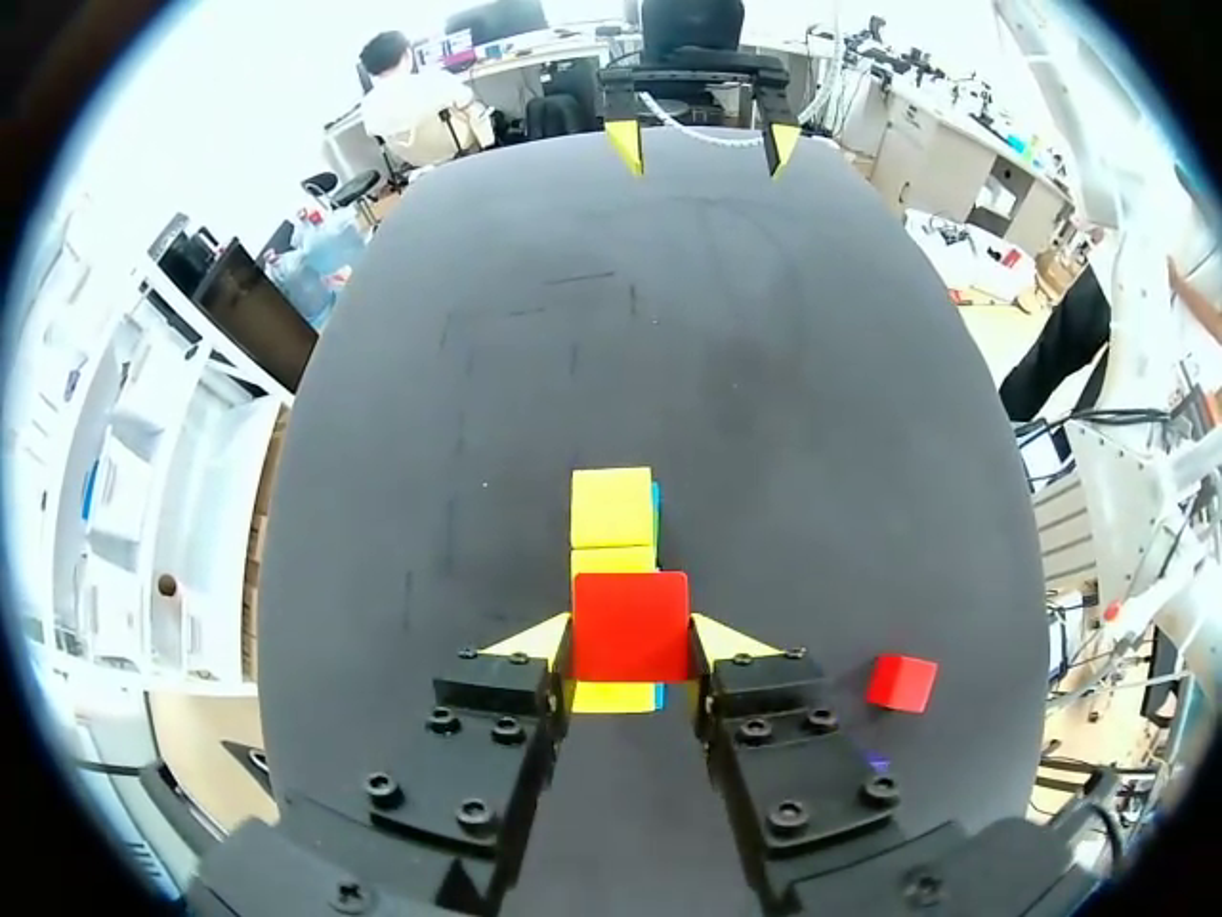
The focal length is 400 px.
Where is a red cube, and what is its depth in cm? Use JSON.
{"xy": [902, 682], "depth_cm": 16.1}
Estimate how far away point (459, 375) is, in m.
0.289
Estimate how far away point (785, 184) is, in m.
0.369
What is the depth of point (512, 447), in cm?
26.2
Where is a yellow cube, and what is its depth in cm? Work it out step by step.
Location: (613, 497)
Opposite edges: (571, 508), (652, 508)
Size in pixels = 652 − 571 = 81 px
True size ≈ 3.0 cm
Depth = focal length × true size ÷ size in pixels = 400 × 3.0 ÷ 81 = 14.8 cm
